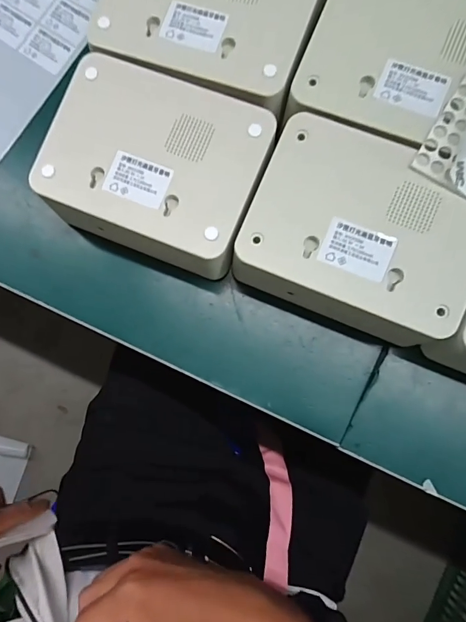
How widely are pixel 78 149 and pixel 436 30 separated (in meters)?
0.235

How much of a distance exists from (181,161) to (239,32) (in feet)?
0.304

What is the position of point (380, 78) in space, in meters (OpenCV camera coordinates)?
(0.090, -0.142, 0.261)

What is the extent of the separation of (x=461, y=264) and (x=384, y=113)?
0.339ft

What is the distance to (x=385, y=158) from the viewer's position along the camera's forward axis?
253 mm

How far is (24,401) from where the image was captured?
3.120 ft

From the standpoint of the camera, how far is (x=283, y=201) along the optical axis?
0.251m

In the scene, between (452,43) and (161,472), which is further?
(161,472)

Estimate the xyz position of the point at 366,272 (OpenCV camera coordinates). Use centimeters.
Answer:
(7.9, -2.1, 24.3)

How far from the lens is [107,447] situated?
426 mm

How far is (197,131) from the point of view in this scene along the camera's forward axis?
0.256 meters

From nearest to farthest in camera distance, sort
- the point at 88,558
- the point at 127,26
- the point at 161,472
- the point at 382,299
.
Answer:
1. the point at 382,299
2. the point at 127,26
3. the point at 88,558
4. the point at 161,472

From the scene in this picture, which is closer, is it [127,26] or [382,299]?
[382,299]

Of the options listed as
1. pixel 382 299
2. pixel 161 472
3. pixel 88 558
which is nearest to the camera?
pixel 382 299

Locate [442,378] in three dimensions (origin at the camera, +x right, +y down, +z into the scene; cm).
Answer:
(14.4, 4.8, 28.0)

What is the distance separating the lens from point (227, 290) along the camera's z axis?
296 millimetres

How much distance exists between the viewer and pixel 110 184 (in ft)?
0.824

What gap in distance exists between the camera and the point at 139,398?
0.462 m

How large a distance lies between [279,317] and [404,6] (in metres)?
0.210

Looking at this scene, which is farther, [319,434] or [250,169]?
[319,434]

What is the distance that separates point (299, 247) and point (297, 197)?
0.105 feet

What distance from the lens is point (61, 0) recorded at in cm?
33.0

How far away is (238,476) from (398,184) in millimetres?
337
